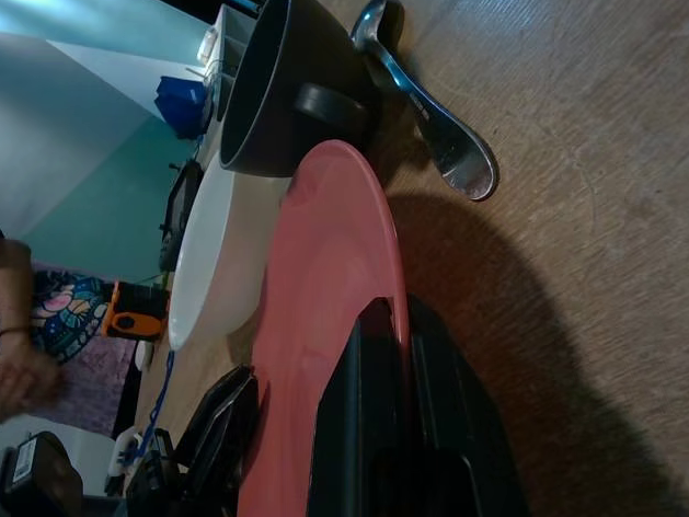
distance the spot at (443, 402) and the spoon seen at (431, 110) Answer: Around 136 mm
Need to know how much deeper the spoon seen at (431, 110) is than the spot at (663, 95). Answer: Around 79 mm
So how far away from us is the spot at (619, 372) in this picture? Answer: Around 94 mm
